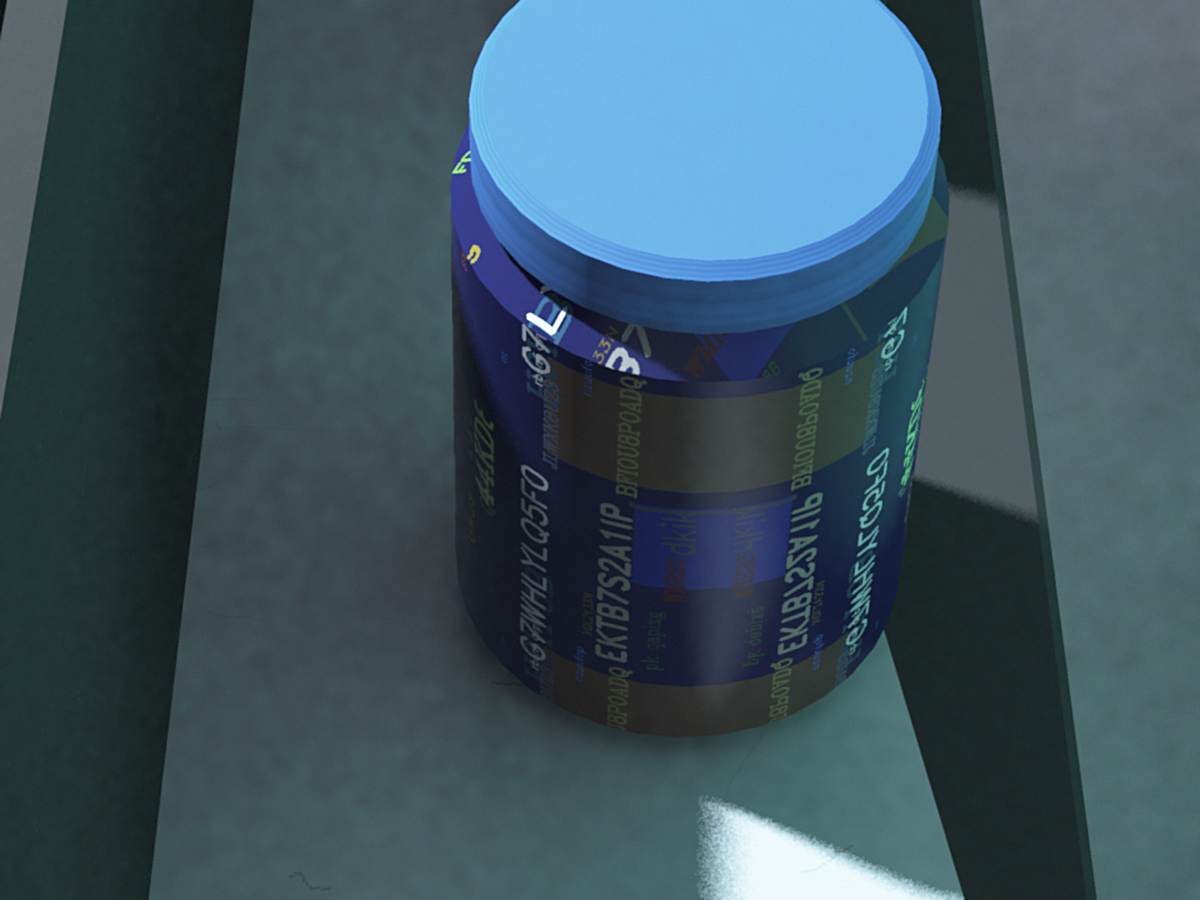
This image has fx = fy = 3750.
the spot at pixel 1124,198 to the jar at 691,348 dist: 124 centimeters
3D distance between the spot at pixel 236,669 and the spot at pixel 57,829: 13 centimeters
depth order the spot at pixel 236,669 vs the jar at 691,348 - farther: the spot at pixel 236,669
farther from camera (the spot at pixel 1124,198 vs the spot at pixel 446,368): the spot at pixel 1124,198
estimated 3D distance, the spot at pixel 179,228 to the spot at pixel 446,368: 7 centimeters
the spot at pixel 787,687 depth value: 59 centimeters
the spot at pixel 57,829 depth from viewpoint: 47 centimeters
